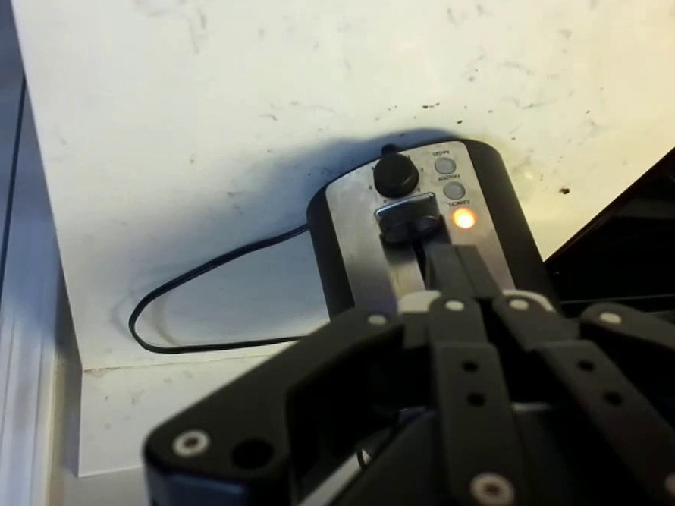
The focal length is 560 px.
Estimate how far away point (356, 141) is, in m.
0.38
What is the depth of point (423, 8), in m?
0.30
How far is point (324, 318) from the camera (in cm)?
62.3
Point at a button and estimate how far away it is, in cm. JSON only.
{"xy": [454, 190], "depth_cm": 33.3}
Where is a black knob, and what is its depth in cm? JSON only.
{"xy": [397, 174], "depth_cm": 33.1}
